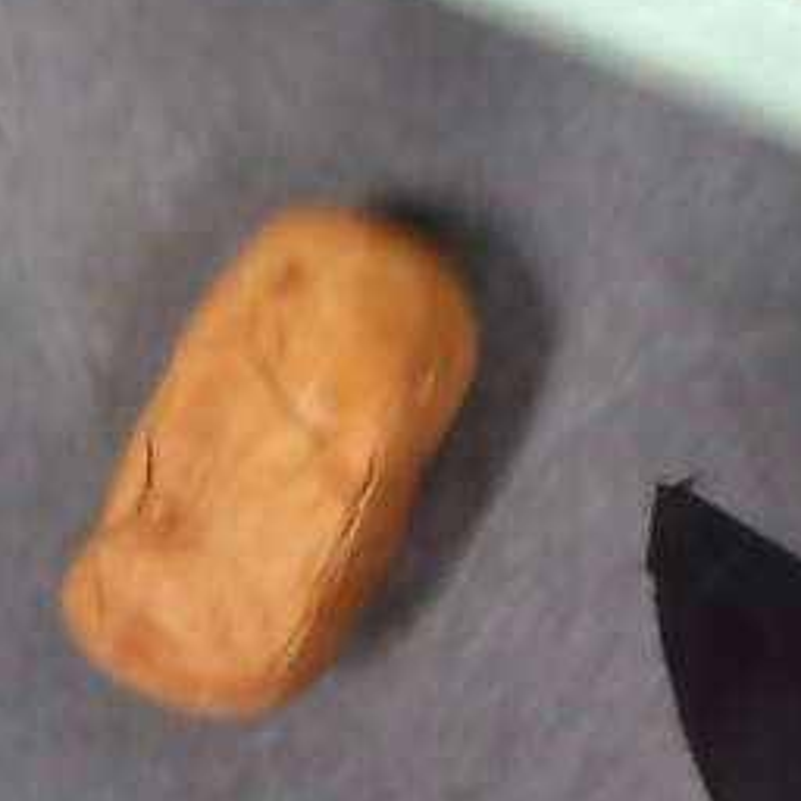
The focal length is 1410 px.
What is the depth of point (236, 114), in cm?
29.7
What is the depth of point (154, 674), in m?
0.232
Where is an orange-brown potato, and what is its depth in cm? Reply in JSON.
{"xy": [255, 520], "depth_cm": 22.9}
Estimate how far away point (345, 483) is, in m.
0.226
